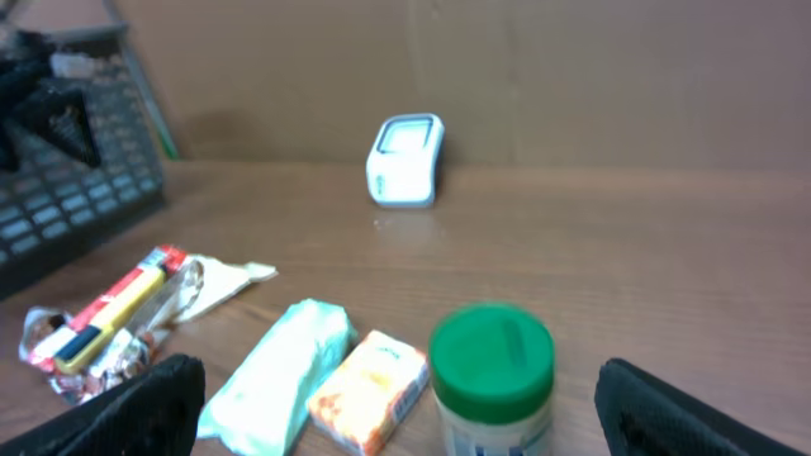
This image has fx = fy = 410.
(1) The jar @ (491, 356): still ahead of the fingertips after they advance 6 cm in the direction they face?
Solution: Yes
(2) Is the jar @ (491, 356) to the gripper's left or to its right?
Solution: Right
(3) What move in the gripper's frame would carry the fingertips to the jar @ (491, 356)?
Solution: Right 4.5 cm; down 7.5 cm; forward 9.1 cm
